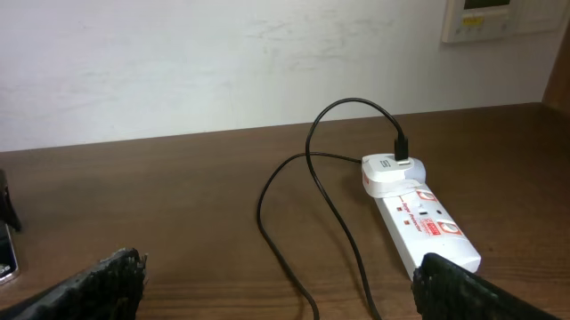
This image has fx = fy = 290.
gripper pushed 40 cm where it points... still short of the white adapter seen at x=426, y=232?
No

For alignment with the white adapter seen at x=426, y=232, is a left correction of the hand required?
No

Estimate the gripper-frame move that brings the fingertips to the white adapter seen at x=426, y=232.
14.5 cm to the right, 11.7 cm down and 16.4 cm forward

